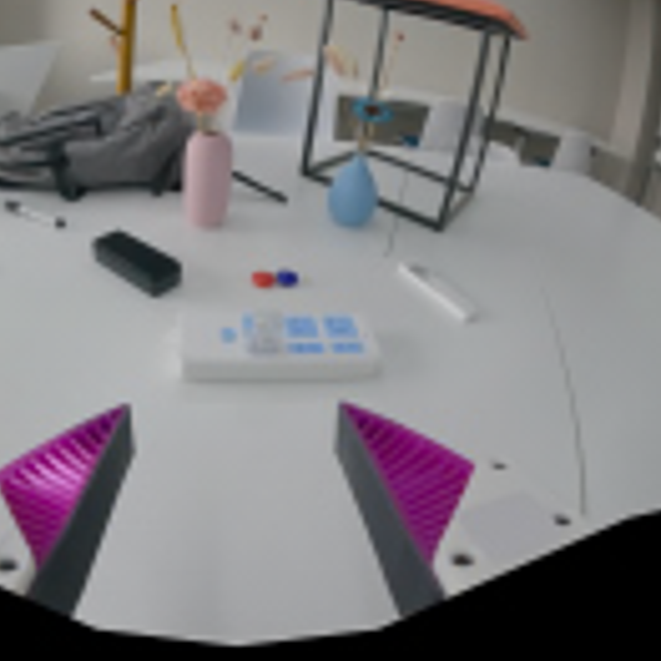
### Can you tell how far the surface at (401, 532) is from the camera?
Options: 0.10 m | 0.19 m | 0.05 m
0.10 m

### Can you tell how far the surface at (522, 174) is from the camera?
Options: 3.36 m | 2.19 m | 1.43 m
1.43 m

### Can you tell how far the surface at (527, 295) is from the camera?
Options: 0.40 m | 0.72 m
0.72 m

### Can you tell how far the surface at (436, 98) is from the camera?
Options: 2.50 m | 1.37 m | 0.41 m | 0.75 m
2.50 m

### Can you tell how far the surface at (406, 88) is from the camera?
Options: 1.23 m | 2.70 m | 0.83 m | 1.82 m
2.70 m

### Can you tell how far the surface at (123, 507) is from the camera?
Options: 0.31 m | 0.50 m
0.31 m

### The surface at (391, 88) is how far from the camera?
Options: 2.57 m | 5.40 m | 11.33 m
2.57 m

